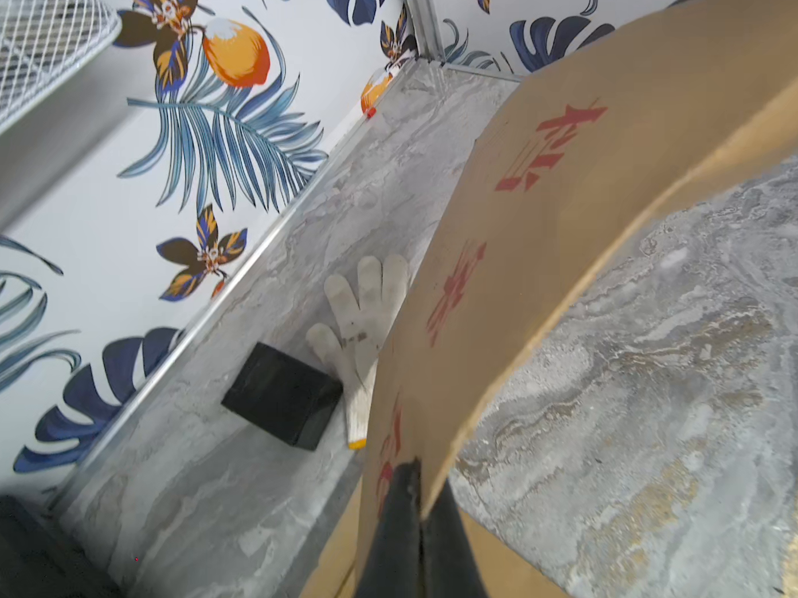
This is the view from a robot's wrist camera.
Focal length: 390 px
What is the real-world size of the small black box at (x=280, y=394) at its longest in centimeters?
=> ~11.0 cm
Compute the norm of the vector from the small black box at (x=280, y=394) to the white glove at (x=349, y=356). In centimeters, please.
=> ~8.0 cm
